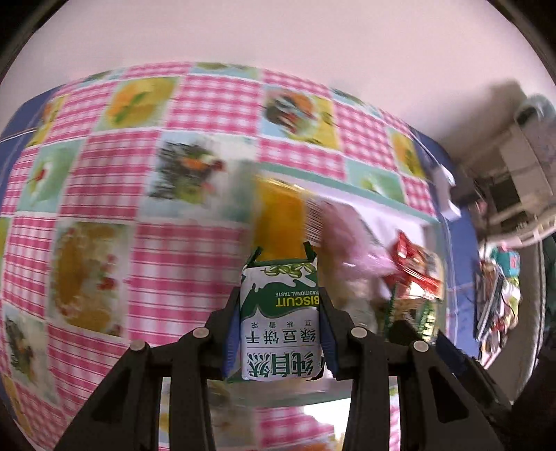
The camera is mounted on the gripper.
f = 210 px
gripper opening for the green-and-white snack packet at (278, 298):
4 centimeters
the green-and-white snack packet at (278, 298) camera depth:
10 centimeters
